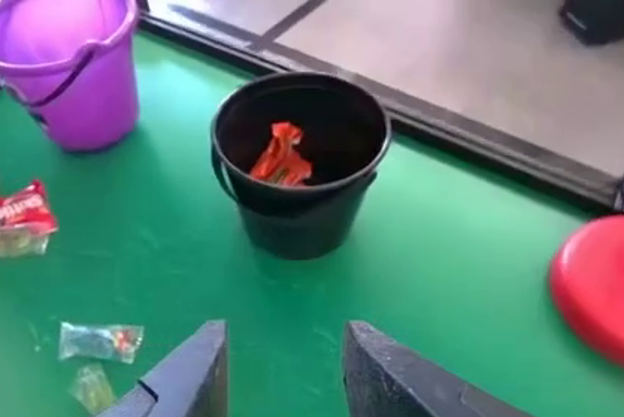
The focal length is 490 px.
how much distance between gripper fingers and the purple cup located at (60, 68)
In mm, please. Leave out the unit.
425

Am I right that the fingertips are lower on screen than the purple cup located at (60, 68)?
yes

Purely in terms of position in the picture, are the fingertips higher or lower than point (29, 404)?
higher

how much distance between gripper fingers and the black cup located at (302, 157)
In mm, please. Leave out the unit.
407

